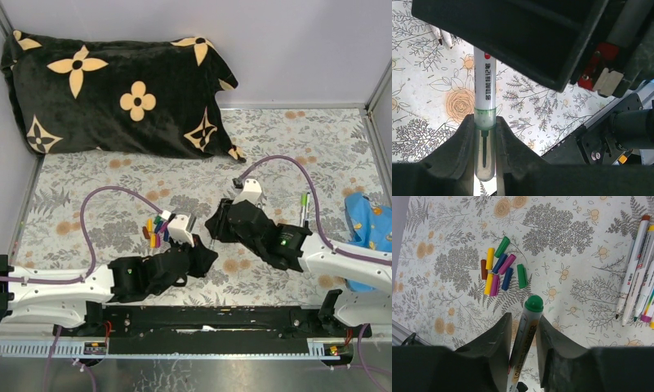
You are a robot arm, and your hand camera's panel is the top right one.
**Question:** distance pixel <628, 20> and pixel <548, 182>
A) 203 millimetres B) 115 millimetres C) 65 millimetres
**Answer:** C

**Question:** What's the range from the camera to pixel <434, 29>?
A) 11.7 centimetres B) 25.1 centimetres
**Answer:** B

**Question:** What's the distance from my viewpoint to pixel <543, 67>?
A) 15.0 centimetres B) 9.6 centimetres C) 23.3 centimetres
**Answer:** B

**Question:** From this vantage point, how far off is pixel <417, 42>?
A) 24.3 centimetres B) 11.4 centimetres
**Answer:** A

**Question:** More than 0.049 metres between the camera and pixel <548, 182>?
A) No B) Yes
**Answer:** A

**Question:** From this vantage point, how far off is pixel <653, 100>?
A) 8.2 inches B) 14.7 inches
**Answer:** B

